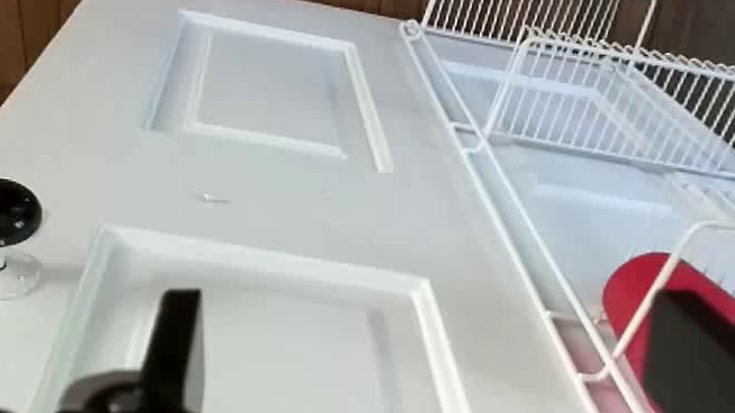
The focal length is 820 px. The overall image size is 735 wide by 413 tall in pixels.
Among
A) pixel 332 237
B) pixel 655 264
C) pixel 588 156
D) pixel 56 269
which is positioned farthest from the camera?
pixel 588 156

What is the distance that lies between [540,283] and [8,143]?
0.403 metres

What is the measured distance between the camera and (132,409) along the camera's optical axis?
109 mm

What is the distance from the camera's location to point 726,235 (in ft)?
2.477

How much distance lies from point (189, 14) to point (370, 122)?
12.80 inches

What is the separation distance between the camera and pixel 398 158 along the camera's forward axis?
0.740m

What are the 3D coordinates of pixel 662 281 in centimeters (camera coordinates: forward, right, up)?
(46.4, 15.7, -4.1)

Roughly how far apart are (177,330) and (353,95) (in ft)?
2.460

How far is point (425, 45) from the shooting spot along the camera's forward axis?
1.072 m

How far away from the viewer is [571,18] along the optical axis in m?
1.187

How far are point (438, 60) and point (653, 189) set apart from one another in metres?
0.312

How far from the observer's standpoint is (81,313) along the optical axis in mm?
443

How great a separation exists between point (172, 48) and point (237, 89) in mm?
114

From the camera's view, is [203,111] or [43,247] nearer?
[43,247]

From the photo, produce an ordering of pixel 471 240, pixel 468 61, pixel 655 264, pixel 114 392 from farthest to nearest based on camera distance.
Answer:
pixel 468 61 > pixel 471 240 > pixel 655 264 > pixel 114 392

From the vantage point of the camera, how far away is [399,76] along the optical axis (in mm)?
953

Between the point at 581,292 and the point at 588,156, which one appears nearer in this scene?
the point at 581,292

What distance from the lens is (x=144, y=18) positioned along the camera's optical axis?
94.7 cm

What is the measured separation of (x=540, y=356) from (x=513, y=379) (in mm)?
35

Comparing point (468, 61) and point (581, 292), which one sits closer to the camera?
point (581, 292)

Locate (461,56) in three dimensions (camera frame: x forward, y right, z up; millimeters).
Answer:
(1088, 118, 193)

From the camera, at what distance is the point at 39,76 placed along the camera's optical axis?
719 millimetres

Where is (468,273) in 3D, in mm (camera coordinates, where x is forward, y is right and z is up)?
(588, 69, -47)
